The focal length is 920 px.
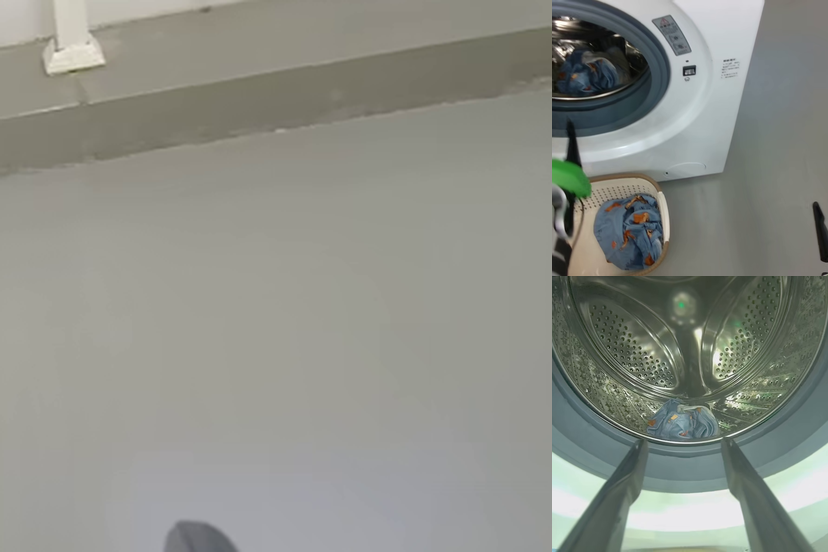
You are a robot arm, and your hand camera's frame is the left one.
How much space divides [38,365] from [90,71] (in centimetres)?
44.8

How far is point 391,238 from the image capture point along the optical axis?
92.6 centimetres

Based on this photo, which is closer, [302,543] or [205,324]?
[302,543]

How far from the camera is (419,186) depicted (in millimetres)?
1010

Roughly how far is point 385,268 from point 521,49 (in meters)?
0.433

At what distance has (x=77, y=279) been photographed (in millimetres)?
868

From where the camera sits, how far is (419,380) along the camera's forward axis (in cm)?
75.6

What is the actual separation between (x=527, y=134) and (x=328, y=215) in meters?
0.252

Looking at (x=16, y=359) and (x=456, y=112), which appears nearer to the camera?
(x=16, y=359)

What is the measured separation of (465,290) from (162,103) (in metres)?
0.388

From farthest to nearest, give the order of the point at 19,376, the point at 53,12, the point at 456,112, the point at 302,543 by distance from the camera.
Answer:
1. the point at 456,112
2. the point at 53,12
3. the point at 19,376
4. the point at 302,543

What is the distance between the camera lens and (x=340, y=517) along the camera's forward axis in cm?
63.5

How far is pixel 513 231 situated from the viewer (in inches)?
36.70

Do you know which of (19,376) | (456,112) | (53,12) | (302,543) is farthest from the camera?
(456,112)

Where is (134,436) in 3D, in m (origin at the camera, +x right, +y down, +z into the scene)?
(-0.100, 0.119, 0.693)

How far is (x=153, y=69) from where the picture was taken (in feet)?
3.630

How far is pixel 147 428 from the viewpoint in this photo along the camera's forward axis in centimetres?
70.1

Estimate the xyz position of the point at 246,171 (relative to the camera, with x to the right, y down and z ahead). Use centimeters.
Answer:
(-3.4, -11.0, 104.4)

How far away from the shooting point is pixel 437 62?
118.4 cm

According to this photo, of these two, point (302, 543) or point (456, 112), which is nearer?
point (302, 543)

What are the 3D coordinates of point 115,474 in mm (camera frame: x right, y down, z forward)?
(-109, 142, 657)

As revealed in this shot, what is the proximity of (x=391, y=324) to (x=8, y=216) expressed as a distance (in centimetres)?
41.3

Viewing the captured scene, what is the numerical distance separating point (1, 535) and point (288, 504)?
19.5cm
